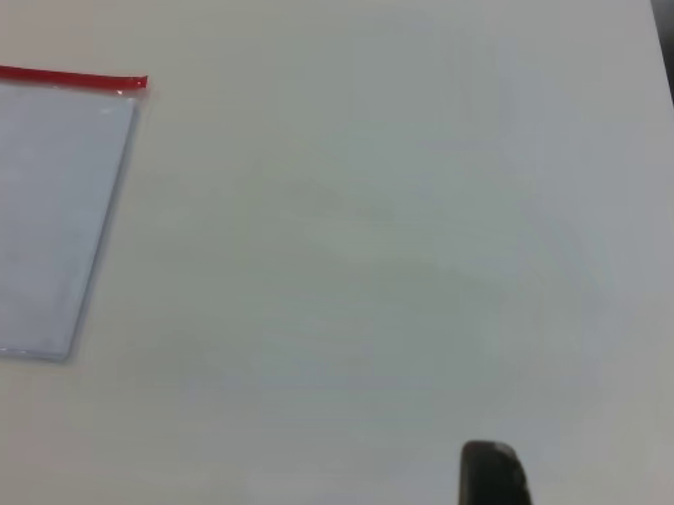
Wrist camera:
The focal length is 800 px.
What's the distance from my viewpoint to the bag near 17,206?
A) 55.4 centimeters
B) 241.2 centimeters
C) 115.6 centimeters
D) 503.5 centimeters
A)
What's the distance from my viewpoint to the point at 388,41?
A) 29.9 centimeters
B) 67.7 centimeters
C) 45.0 centimeters
B)
What's the distance from my viewpoint to the point at 552,255?
A) 107.0 centimeters
B) 57.2 centimeters
B)
What's the distance from my viewpoint to the point at 118,145?
A) 108.9 centimeters
B) 31.9 centimeters
C) 59.0 centimeters
C)
What's the distance from my viewpoint to the point at 495,255?
A) 102.0 centimeters
B) 183.1 centimeters
C) 31.7 centimeters
D) 56.8 centimeters
D)
